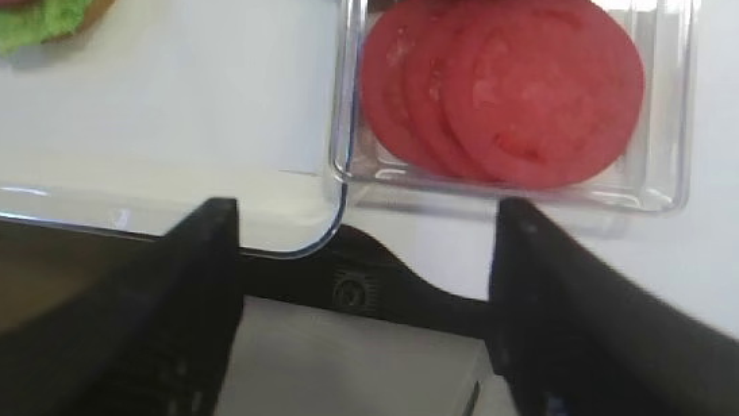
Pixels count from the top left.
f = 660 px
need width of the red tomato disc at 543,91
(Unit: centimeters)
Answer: Approximately 8.1 centimeters
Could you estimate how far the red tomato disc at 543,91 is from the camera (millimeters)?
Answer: Approximately 265 millimeters
